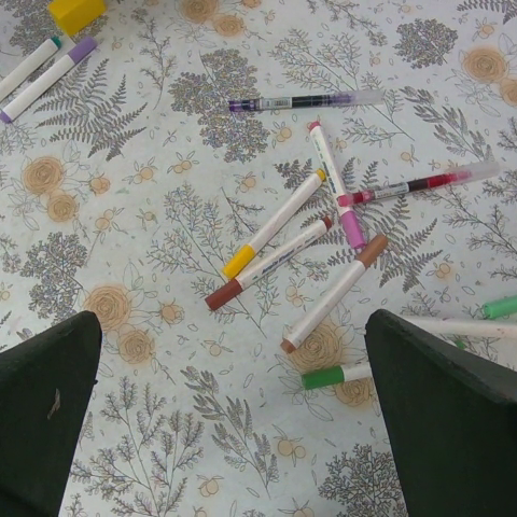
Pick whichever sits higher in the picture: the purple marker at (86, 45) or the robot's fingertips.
The purple marker at (86, 45) is higher in the picture.

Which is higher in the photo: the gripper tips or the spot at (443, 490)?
In the photo, the gripper tips appear higher than the spot at (443, 490).

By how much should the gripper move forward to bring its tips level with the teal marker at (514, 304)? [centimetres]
Looks like 12.1 centimetres.

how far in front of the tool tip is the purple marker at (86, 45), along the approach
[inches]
That'd be 15.4 inches.

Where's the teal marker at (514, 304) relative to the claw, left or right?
The teal marker at (514, 304)? right.

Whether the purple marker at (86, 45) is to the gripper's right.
No.

